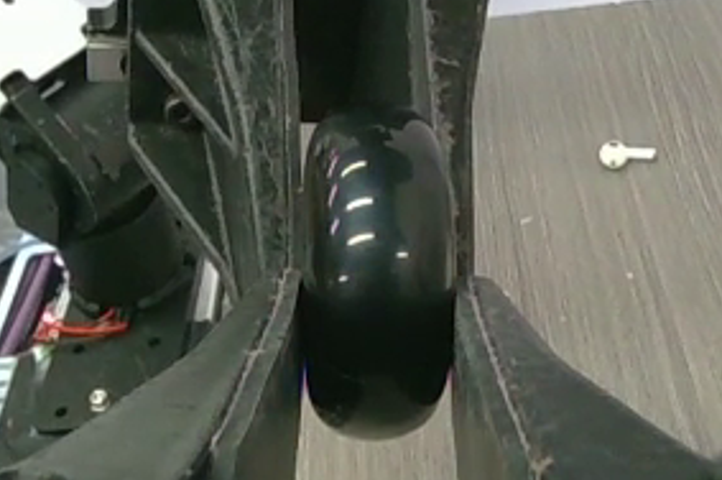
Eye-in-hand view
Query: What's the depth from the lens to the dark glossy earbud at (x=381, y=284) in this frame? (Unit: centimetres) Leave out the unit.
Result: 12.7
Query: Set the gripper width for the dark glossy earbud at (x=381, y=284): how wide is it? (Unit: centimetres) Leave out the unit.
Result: 1.9
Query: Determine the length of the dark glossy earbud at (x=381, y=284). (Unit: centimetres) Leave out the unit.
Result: 4.5
